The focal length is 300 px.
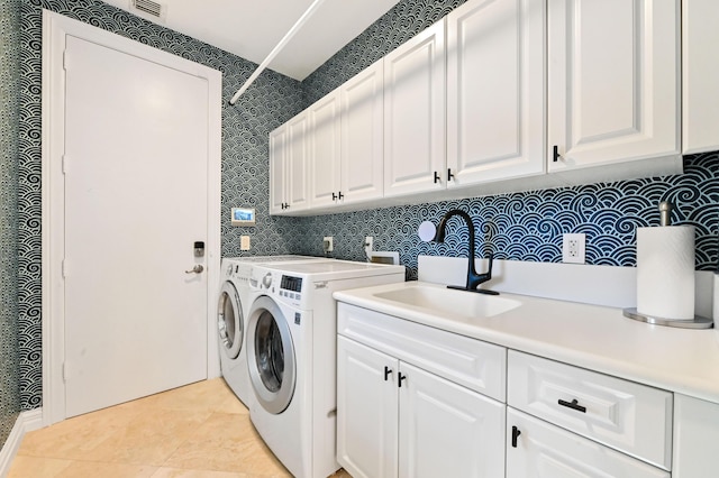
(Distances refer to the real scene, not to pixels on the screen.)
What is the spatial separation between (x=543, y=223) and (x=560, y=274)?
9.4 inches

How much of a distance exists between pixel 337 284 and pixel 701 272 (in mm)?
1352

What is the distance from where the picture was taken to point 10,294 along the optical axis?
1697mm

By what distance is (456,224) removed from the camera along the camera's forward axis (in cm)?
171

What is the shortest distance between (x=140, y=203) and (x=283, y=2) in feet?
5.65

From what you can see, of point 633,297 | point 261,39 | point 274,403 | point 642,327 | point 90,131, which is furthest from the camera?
point 261,39

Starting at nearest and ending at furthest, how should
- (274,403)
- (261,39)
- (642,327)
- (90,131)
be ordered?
(642,327) < (274,403) < (90,131) < (261,39)

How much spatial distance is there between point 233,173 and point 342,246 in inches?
45.6

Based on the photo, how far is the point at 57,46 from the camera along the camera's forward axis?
188 cm

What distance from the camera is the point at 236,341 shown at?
2.06 m

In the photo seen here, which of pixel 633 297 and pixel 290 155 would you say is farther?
pixel 290 155

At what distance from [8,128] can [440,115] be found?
230cm

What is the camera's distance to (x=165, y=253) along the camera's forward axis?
7.49ft

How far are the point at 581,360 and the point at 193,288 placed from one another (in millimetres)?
2521

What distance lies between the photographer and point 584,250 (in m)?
1.25

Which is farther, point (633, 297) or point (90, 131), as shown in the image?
point (90, 131)

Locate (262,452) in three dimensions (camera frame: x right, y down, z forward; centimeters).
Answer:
(-53, 117, 164)

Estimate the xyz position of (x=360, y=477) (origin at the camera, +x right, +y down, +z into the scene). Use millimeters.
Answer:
(2, 1039, 1308)

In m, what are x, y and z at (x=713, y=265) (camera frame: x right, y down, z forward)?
(1.18, 0.09, 1.00)

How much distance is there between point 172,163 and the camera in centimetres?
232

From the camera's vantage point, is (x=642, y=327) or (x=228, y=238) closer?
(x=642, y=327)

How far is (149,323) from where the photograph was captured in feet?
7.29

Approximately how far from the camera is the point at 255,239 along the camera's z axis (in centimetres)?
277
